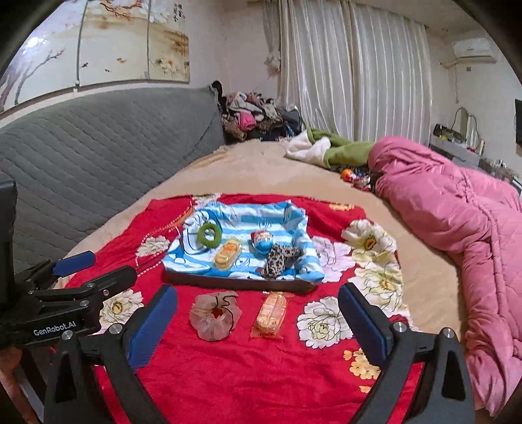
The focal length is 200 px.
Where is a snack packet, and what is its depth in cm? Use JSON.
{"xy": [271, 315], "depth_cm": 30.6}
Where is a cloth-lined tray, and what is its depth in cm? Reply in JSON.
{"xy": [235, 283], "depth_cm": 38.3}
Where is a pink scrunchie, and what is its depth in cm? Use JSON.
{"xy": [214, 315], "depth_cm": 31.5}
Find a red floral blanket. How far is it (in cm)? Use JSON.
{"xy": [228, 375], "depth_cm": 23.0}
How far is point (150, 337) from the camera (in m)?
0.074
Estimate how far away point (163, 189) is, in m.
0.898
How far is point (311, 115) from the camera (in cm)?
224.4
